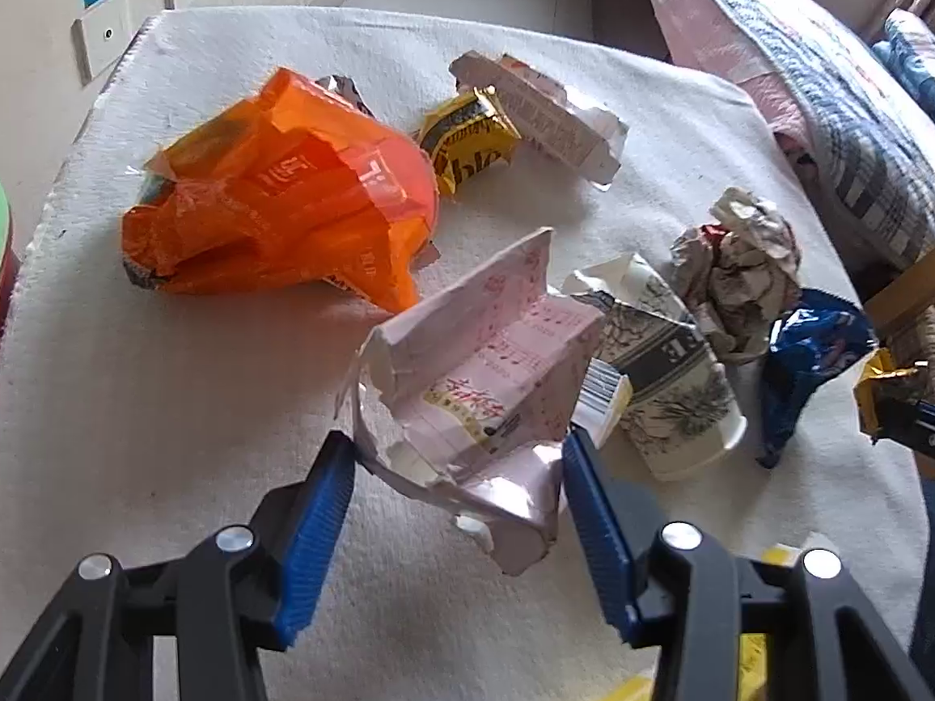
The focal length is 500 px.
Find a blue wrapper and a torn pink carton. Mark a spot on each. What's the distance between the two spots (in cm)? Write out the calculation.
Blue wrapper: pixel (807, 360), depth ~ 19.2 cm
Torn pink carton: pixel (480, 392), depth ~ 11.5 cm
Offset in the image plane ~ 15.8 cm
Depth offset = 19.2 - 11.5 = 7.7 cm
Distance = sqrt(offset in the image plane**2 + depth offset**2) = sqrt(15.8**2 + 7.7**2) = 17.6 cm
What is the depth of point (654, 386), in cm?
17.3
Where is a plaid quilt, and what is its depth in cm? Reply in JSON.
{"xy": [811, 77], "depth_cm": 42.0}
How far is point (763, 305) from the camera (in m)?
0.203
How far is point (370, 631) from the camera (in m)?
0.139
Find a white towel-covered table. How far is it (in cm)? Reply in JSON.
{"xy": [205, 392], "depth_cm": 16.3}
